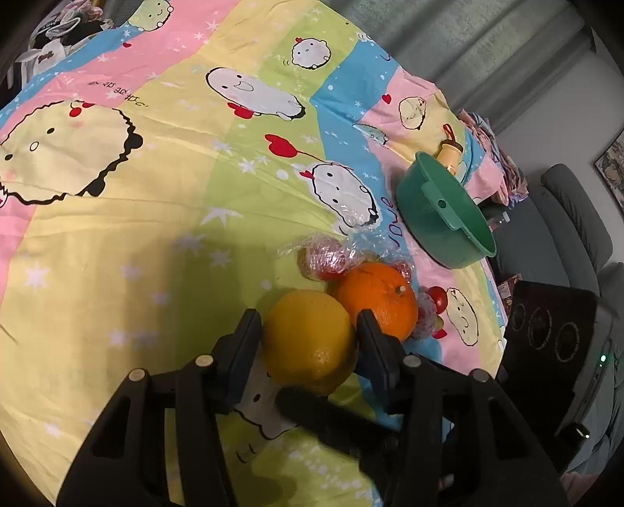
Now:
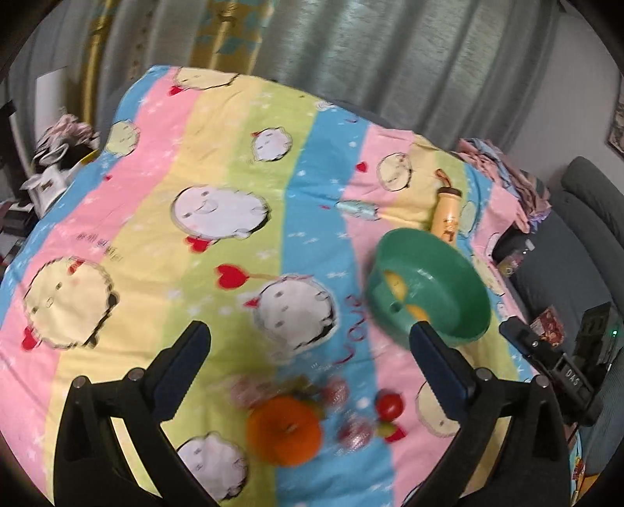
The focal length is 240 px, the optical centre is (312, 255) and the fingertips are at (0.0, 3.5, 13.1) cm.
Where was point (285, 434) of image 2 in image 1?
[395, 295]
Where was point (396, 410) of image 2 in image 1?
[442, 305]
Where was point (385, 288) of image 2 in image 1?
[432, 186]
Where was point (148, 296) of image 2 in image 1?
[186, 142]
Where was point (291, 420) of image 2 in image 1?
[396, 282]
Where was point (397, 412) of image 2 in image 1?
[443, 307]
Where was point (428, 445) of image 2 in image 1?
[459, 349]
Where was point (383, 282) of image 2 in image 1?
[430, 182]
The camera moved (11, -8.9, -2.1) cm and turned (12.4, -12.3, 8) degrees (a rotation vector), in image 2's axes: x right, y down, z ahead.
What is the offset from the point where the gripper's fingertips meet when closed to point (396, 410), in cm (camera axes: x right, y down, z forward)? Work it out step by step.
In image 1: (442, 305)
Lens distortion: large, but it has little effect on this depth
Corrected for the turn = (442, 305) rotated by (-12.4, 12.3, -8) degrees = (544, 349)
Shift in x = 544 − 396 = 148 px
Pixels from centre = 544 − 312 = 232 px
Depth = (focal length × move right − pixels from centre × move ahead) ÷ shift = (240 × 11 − 232 × (-2.1)) ÷ 148 = (2640 − (-487.2)) ÷ 148 = 3127.2 ÷ 148 = 21.1 cm
Right of the camera ≈ 9.2 cm
Down from the camera ≈ 17.1 cm
Offset = (right, down, depth) − fingertips = (9.2, 17.1, 21.1) − (0.0, 3.5, 13.1) = (9.2, 13.6, 8.0) cm
Would closing now pinch that exact spot? no
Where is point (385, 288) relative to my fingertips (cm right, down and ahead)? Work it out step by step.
In image 1: (432, 186)
Lens distortion: too large to triangulate
Depth by eye ≈ 26.0 cm
Right of the camera ≈ 8.2 cm
Down from the camera ≈ 3.8 cm
Offset = (right, down, depth) − fingertips = (8.2, 3.8, 26.0) − (0.0, 3.5, 13.1) = (8.2, 0.3, 12.9) cm
Would closing now pinch that exact spot? no
